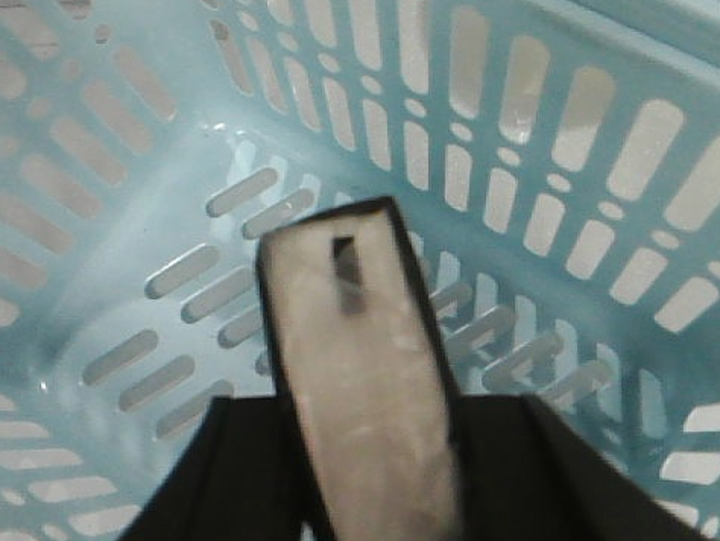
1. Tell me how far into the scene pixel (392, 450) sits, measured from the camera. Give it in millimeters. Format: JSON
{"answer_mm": 100}
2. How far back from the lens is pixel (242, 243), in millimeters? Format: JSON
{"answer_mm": 354}
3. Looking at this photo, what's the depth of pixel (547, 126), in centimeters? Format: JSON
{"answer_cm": 22.9}
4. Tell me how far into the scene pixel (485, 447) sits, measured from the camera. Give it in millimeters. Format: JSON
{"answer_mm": 100}
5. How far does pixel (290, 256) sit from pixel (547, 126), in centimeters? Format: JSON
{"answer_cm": 14.4}
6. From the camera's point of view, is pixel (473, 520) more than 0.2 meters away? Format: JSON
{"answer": false}
